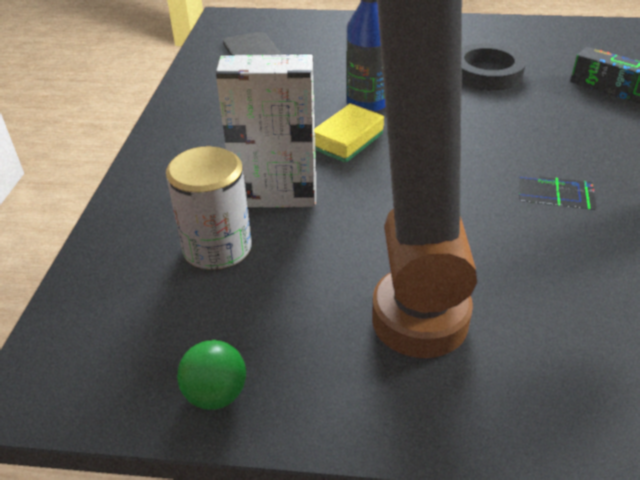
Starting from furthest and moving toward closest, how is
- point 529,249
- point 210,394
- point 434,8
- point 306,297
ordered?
point 529,249 → point 306,297 → point 210,394 → point 434,8

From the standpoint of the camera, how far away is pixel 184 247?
0.672m

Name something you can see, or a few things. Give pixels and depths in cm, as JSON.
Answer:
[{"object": "ball", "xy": [211, 375], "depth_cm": 51.6}, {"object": "can", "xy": [210, 207], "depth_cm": 62.1}]

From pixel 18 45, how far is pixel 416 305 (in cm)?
271.8

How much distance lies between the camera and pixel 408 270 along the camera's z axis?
52.1 centimetres

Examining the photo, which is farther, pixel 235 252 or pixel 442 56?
pixel 235 252

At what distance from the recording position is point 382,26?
16.40 inches

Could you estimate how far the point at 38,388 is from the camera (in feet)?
1.872

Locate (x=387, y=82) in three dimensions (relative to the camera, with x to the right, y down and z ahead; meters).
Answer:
(0.046, -0.107, 0.440)

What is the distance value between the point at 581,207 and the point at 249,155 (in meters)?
0.385

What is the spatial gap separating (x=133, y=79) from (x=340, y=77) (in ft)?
5.620

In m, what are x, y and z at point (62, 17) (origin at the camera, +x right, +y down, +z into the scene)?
(-1.175, -1.015, 2.949)

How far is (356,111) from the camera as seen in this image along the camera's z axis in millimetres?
864

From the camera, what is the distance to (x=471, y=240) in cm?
70.8

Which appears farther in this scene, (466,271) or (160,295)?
(160,295)

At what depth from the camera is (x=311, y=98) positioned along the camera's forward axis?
0.662 m

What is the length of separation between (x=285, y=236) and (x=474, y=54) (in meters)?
0.497

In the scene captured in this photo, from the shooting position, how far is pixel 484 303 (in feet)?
2.093
